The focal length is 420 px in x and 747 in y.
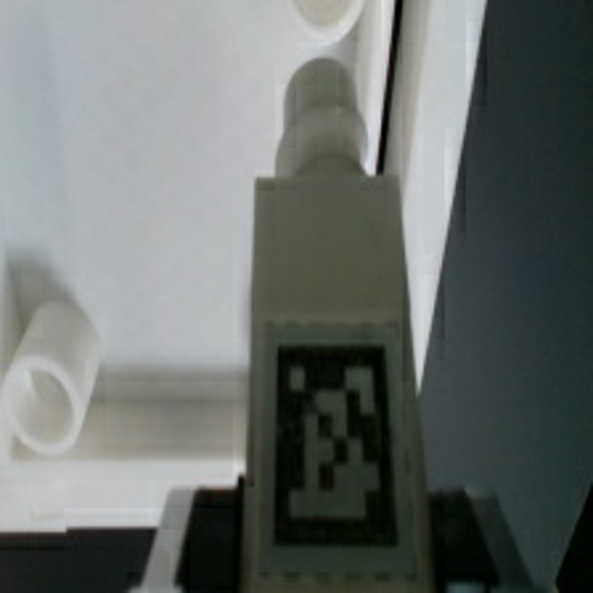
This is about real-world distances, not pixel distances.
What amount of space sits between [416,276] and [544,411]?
0.416 ft

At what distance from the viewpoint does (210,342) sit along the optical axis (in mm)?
209

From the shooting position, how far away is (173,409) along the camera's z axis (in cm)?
20.9

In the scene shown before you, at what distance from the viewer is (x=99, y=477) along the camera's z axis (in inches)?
7.65

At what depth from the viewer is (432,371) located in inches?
9.22

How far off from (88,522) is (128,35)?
0.426ft

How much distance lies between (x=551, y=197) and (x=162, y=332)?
19.4 cm

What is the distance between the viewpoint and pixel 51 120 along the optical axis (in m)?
0.172

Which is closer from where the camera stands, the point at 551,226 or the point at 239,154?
the point at 239,154

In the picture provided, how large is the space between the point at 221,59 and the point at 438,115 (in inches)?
3.44

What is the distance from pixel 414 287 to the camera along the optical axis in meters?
0.180

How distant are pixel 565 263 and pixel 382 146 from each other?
0.368 feet

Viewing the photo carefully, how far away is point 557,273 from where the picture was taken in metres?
0.219

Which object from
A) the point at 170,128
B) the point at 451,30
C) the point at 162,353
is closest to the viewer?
the point at 451,30

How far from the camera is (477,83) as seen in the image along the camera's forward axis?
18.5 cm

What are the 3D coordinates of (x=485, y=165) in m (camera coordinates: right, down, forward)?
(0.087, -0.033, 0.197)

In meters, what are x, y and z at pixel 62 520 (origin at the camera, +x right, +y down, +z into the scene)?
(-0.114, 0.061, 0.200)

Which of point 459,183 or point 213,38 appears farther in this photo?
point 459,183

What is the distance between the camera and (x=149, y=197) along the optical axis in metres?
0.186

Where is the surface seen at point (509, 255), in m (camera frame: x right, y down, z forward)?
(0.106, -0.010, 0.214)

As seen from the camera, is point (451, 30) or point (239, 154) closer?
point (451, 30)

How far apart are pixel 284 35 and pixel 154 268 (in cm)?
8.5

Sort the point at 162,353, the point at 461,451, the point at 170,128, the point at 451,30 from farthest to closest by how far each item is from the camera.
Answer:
the point at 461,451 > the point at 162,353 > the point at 170,128 > the point at 451,30
